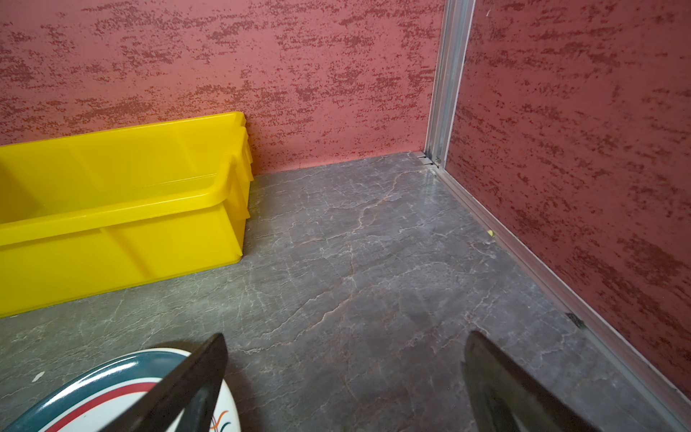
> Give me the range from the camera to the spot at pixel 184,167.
About 406 mm from the camera.
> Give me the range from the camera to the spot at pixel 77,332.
About 228 mm from the camera.
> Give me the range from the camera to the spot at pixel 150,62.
About 348 mm from the camera.
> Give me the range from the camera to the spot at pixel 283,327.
About 219 mm from the camera.
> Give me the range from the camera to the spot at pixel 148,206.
About 208 mm from the camera.
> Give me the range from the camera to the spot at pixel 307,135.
About 450 mm from the camera.
